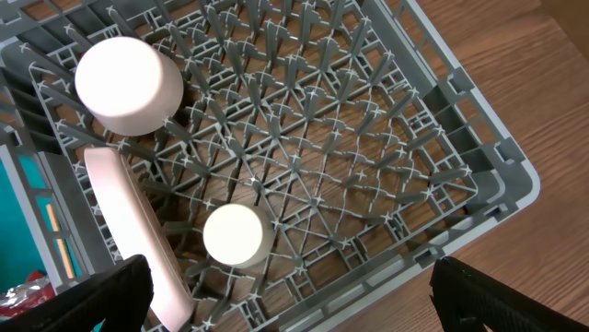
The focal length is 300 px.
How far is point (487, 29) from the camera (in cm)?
46.0
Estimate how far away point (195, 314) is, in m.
0.37
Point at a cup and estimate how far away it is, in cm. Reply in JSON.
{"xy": [236, 235], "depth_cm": 28.7}
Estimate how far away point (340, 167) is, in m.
0.41
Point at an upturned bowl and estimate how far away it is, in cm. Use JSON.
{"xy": [128, 83], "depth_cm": 33.4}
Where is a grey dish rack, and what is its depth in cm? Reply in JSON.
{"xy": [479, 184], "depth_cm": 38.9}
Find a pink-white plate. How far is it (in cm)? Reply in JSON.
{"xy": [138, 231], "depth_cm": 21.4}
